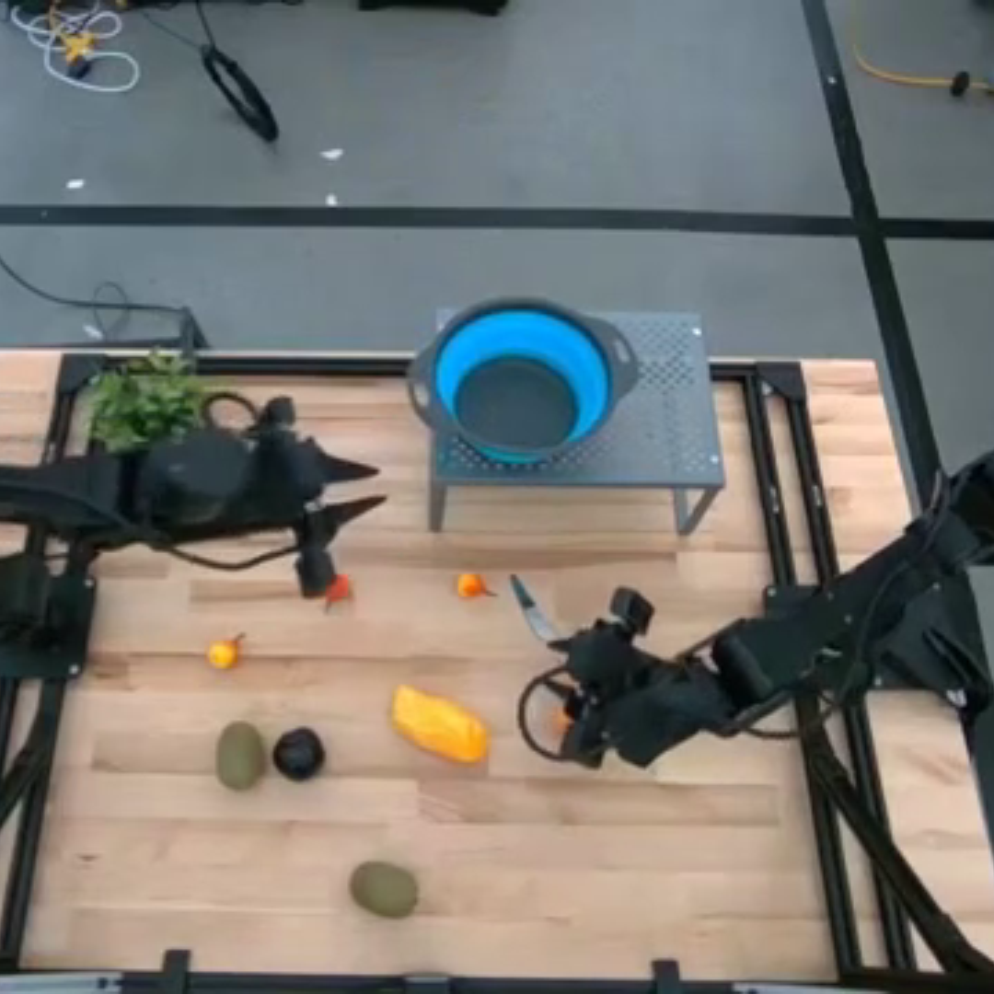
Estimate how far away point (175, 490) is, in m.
0.672
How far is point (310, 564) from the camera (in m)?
0.757
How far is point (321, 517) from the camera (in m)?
0.781
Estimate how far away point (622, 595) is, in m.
0.892
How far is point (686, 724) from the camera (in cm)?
75.0
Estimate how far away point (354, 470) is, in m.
0.824
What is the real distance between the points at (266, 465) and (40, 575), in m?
0.346
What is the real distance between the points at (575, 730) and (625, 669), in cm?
7.8
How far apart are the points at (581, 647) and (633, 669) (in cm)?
5.7
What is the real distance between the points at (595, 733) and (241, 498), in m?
0.408
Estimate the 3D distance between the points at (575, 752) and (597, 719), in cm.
4.5
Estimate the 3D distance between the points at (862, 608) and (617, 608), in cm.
24.3
